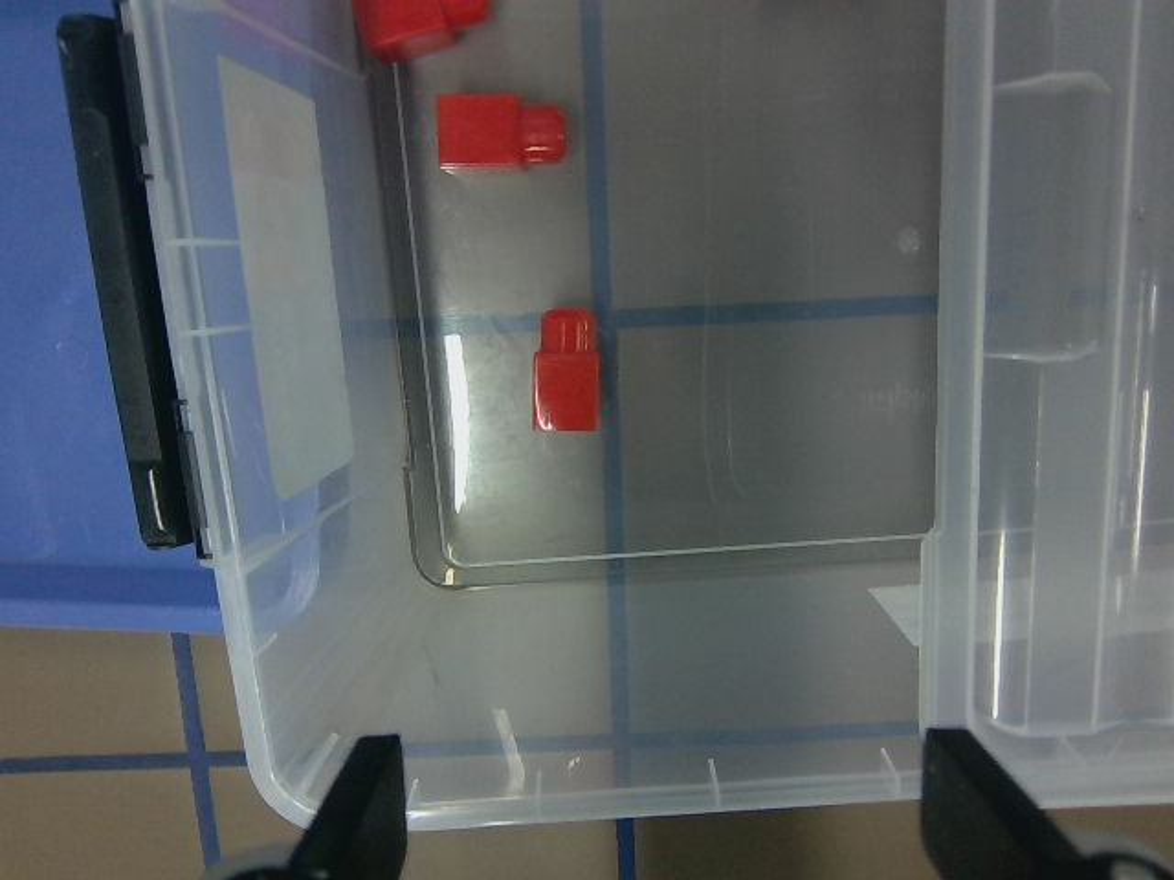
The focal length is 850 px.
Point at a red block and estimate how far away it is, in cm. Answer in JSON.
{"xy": [569, 358], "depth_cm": 39.9}
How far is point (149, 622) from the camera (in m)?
0.438
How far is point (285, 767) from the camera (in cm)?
30.2
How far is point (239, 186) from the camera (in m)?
0.287
